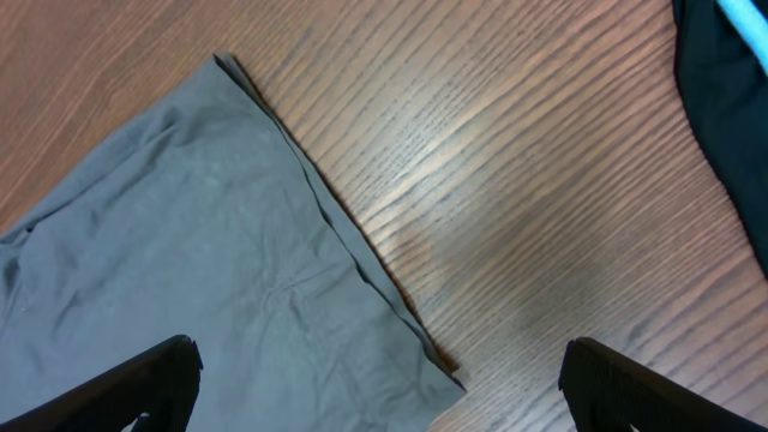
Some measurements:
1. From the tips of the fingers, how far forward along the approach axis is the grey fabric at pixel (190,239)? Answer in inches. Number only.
7.5
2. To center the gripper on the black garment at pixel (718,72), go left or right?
right
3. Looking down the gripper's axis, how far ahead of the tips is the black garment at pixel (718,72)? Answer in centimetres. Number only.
15.5
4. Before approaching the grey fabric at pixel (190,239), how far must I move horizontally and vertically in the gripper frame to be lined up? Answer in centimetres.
left 14.7, then down 7.0
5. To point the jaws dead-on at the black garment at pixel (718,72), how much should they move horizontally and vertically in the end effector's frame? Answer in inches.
right 7.3, then up 2.1
